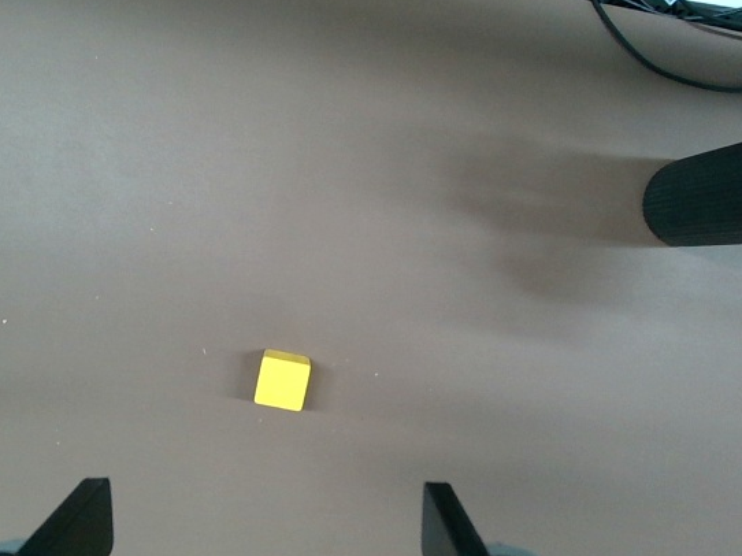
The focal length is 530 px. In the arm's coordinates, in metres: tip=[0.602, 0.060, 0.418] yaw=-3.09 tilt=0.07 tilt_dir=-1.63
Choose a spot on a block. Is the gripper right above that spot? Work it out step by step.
Block: pixel (282, 381)
Spot straight below the gripper: (291, 338)
Offset right in the image ≈ -0.008 m
Offset up in the image ≈ -0.039 m
Image right, in the arm's axes = (cos(yaw), sin(yaw)) = (cos(-3.09), sin(-3.09)) = (-0.999, -0.052)
Image up, in the arm's axes = (-sin(yaw), cos(yaw)) = (0.052, -0.999)
Move = offset right * image right + offset up * image up = -0.008 * (-0.999, -0.052) + (-0.039) * (0.052, -0.999) = (0.006, 0.039) m
New position = tip + move = (0.602, 0.060) + (0.006, 0.039) = (0.608, 0.099) m
Distance to move = sqrt(0.006^2 + 0.039^2) = 0.039 m
Lined up (within 0.02 m)? 0.039 >= 0.02, so no
